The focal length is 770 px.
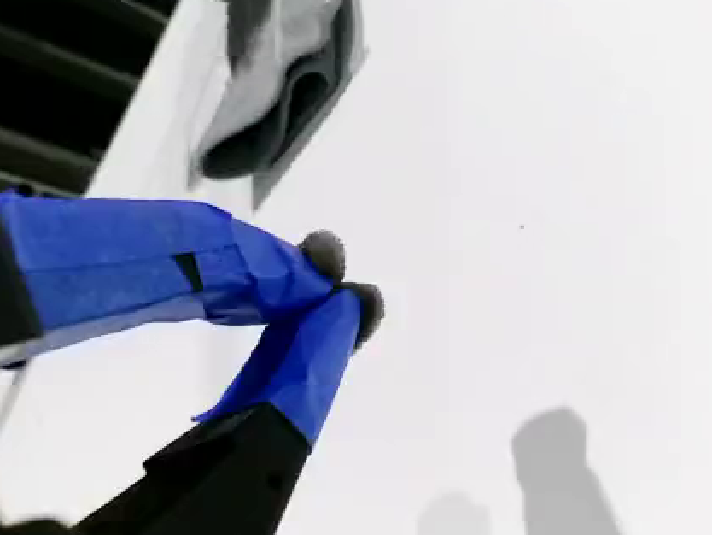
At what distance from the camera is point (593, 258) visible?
163 millimetres

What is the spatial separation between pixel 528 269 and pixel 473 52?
8.2 centimetres

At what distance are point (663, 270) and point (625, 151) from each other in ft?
0.102

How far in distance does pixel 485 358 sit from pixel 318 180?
5.21 inches

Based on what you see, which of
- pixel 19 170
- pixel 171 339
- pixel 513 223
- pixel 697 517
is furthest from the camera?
pixel 19 170

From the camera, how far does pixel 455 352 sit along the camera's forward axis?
7.73 inches

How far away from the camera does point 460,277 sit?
20.4 cm

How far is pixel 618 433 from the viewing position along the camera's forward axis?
146mm

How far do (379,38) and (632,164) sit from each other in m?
0.151

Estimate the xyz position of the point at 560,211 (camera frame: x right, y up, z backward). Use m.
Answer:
(0.048, 0.013, -0.176)

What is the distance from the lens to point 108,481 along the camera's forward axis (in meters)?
0.416

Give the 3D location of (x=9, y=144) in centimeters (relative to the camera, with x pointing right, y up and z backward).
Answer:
(-74.5, 26.7, -171.9)

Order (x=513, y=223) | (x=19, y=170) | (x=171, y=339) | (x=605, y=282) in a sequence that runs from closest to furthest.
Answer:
(x=605, y=282), (x=513, y=223), (x=171, y=339), (x=19, y=170)

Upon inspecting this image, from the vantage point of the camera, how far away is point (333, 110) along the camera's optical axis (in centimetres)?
30.4

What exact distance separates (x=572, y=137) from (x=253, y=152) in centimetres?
20.3

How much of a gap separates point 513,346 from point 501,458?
0.025 meters

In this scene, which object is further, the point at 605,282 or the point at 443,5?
the point at 443,5

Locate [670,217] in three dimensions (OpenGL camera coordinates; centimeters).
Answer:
(6.2, 1.0, -14.8)

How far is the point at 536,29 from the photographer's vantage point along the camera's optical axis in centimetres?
20.4

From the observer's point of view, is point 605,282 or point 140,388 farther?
point 140,388

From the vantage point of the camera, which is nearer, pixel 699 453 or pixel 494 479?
pixel 699 453

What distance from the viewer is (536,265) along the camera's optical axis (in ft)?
0.584

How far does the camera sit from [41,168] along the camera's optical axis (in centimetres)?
172.8
